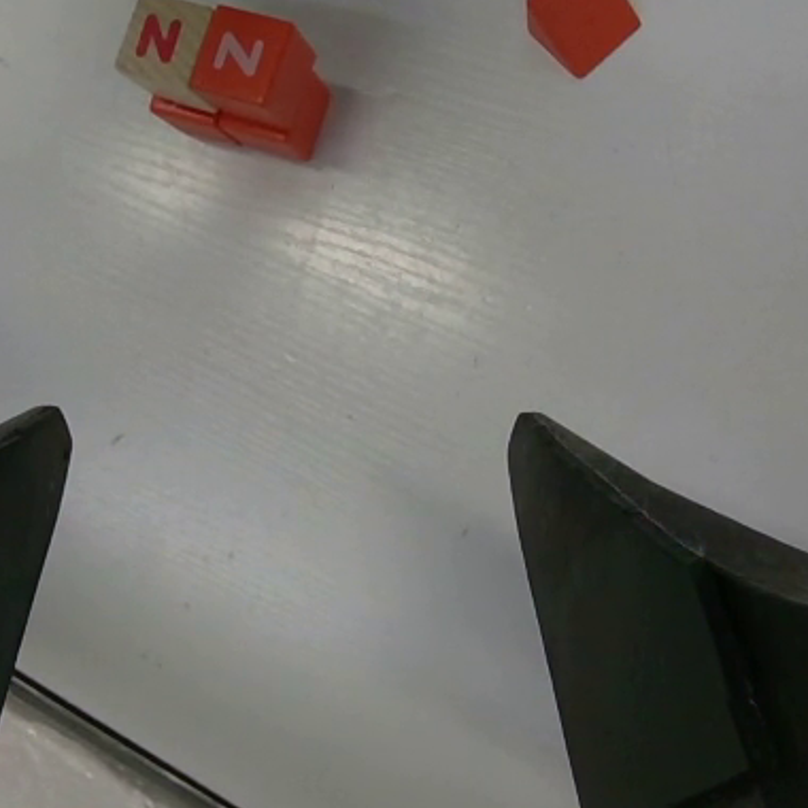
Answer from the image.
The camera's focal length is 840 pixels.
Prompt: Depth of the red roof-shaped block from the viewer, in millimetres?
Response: 293

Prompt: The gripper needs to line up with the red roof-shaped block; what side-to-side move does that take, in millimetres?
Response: 99 right

